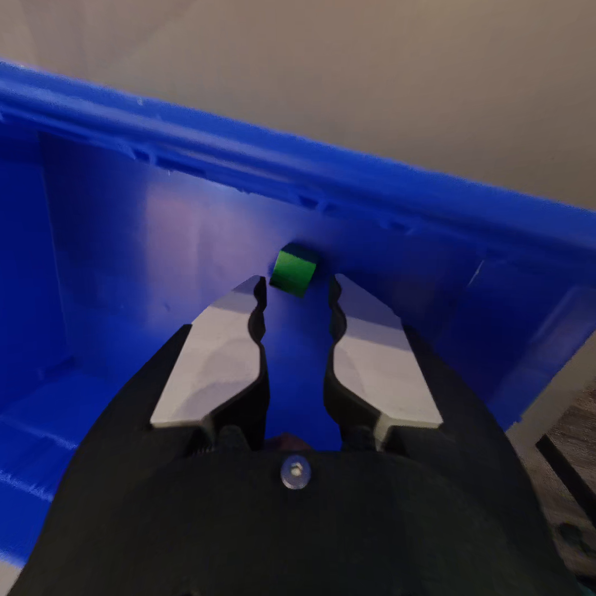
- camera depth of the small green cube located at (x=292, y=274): 12.8cm.
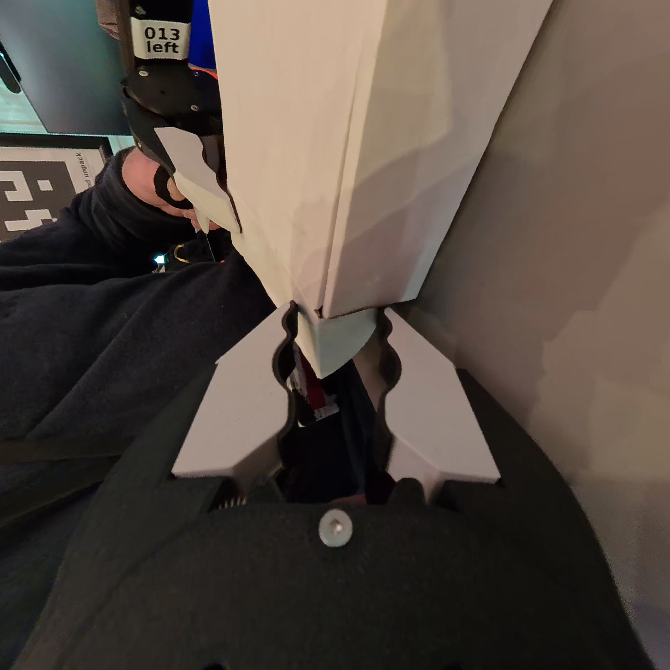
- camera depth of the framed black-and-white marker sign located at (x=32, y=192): 59.5cm.
